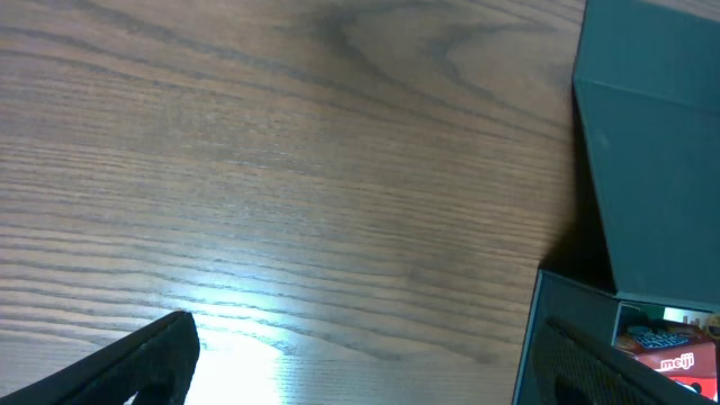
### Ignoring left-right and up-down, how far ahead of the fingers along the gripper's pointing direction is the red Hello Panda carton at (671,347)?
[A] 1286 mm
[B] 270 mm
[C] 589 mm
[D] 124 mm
D

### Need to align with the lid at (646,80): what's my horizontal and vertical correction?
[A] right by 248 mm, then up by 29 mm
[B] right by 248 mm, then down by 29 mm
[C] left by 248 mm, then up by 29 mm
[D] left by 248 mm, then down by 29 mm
A

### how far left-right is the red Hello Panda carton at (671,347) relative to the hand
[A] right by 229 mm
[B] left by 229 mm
A

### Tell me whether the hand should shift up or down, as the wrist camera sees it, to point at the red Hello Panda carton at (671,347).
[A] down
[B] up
A

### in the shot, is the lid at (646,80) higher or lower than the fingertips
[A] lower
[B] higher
B

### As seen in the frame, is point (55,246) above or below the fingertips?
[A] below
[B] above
B

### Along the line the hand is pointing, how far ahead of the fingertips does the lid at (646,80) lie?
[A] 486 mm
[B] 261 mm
B

